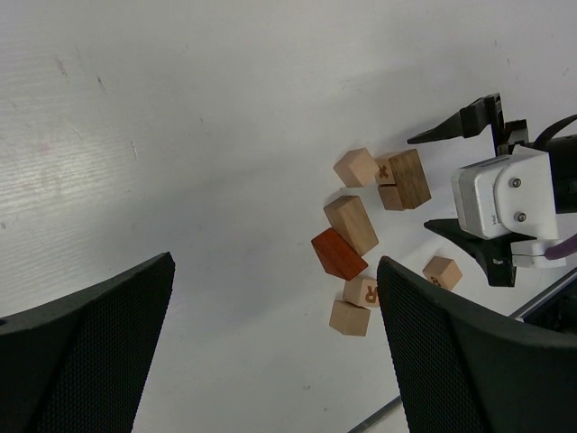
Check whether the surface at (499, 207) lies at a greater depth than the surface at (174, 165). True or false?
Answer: false
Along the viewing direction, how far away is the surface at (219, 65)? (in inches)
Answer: It's about 12.8 inches away.
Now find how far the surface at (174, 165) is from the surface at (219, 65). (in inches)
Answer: The distance is about 4.0 inches.
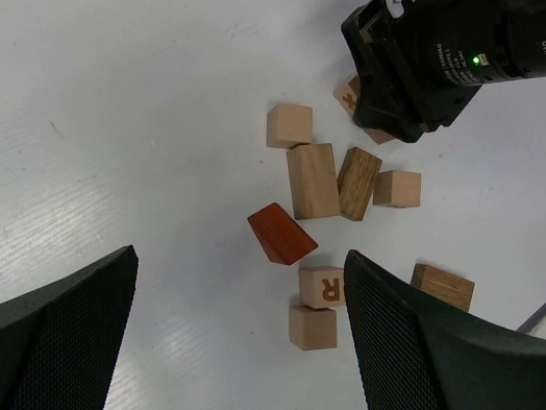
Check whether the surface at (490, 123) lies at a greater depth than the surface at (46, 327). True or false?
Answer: true
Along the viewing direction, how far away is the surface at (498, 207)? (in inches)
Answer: It's about 16.8 inches away.
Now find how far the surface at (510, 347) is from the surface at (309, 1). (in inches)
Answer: The distance is about 14.6 inches.
